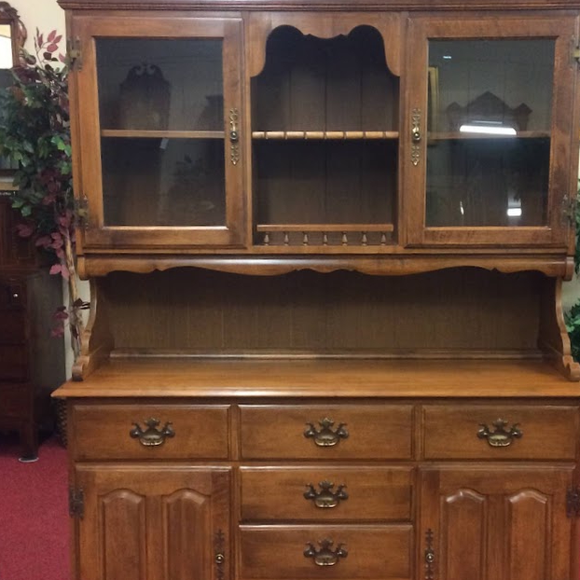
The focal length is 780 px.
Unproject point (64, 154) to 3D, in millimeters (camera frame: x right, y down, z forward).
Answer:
(-994, -599, 3541)

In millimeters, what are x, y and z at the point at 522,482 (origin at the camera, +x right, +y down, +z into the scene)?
(595, 492, 1966)

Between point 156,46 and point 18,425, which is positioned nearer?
point 156,46

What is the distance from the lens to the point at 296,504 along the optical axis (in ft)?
6.60

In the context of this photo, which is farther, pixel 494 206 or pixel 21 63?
pixel 21 63

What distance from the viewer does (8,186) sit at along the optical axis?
12.9 ft

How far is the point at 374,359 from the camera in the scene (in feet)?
7.63

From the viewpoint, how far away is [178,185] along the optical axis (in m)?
2.15

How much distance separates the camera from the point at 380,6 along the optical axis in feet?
6.57

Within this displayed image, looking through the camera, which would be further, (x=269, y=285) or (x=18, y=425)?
(x=18, y=425)

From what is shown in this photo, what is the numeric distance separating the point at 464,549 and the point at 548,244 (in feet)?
2.71

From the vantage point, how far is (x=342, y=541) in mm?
2015

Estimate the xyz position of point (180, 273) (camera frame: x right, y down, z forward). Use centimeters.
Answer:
(-33, -5, 237)

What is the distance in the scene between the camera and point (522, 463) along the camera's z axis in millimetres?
1968

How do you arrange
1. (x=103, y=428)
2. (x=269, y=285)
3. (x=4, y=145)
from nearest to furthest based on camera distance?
1. (x=103, y=428)
2. (x=269, y=285)
3. (x=4, y=145)

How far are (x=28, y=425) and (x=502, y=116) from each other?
8.71 ft

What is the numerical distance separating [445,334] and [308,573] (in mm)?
811

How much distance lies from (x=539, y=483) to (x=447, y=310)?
0.60 meters

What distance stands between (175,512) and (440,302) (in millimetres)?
977

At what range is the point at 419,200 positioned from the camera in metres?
2.05

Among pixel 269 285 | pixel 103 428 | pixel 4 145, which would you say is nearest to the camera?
pixel 103 428

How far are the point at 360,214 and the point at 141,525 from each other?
106cm

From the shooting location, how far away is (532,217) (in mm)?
2059
